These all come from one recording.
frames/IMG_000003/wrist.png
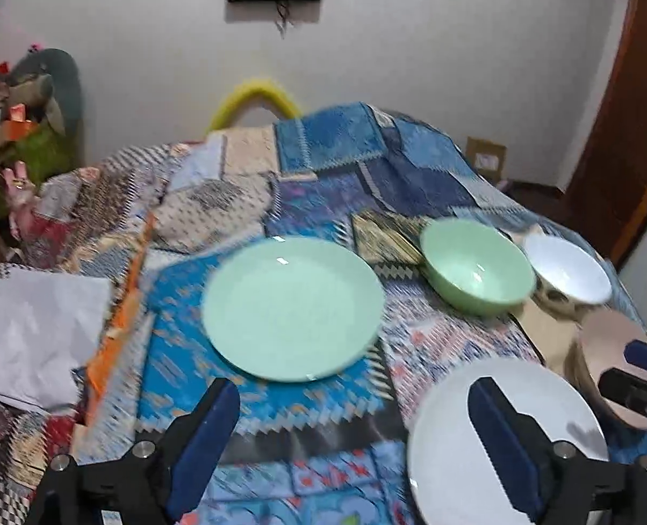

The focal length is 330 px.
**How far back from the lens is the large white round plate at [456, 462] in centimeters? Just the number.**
20.2

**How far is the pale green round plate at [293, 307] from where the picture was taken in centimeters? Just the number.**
33.9

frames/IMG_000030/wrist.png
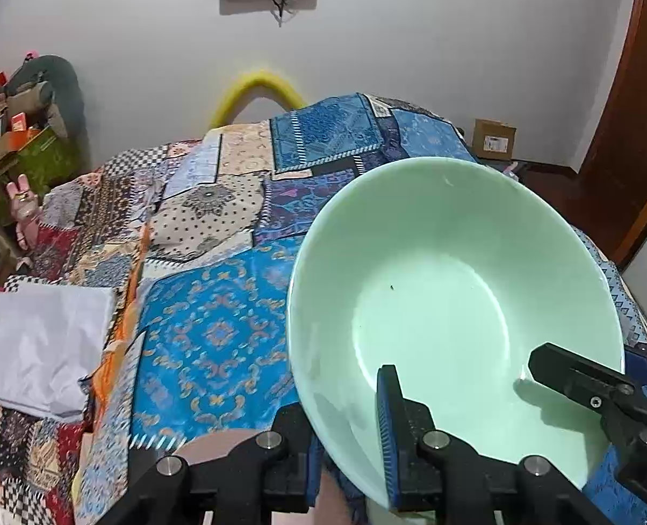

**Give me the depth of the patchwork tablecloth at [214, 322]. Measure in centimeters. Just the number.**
35.0

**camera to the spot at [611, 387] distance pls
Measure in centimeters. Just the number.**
8.2

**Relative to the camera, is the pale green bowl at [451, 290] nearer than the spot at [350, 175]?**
Yes

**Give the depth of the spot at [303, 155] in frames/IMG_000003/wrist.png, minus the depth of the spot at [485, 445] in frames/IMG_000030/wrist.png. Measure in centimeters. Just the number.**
65.8

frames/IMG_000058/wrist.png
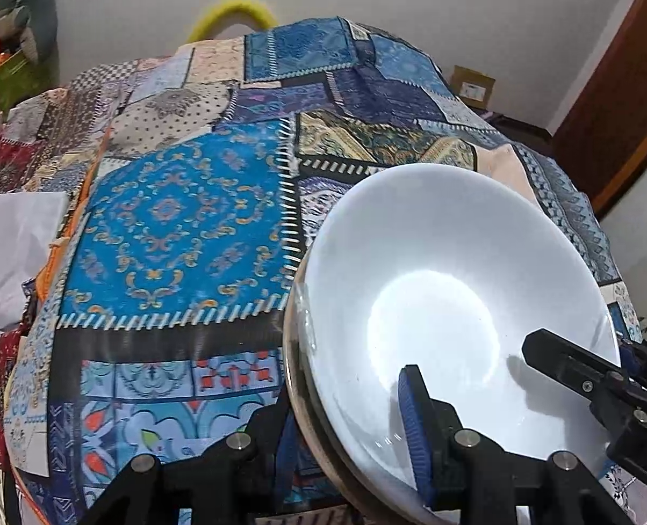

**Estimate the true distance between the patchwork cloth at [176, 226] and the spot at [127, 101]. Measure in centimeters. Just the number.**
49.9

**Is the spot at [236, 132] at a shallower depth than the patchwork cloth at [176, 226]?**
No

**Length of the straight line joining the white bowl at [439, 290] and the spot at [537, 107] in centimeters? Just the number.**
241.6

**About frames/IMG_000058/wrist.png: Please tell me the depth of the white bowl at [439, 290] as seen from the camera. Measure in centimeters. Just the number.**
15.1

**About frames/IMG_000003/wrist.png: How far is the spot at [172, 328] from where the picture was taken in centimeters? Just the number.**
30.7

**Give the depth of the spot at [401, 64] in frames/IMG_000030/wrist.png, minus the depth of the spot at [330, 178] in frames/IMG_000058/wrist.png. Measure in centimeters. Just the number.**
102.2

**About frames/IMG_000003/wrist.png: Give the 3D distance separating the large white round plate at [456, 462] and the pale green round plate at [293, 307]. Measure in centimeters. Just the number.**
21.6

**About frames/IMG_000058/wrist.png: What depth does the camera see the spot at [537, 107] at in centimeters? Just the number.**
176.5

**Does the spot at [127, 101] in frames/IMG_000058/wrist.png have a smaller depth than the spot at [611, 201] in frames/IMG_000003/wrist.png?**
Yes

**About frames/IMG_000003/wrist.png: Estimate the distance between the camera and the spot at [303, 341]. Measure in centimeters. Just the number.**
30.6

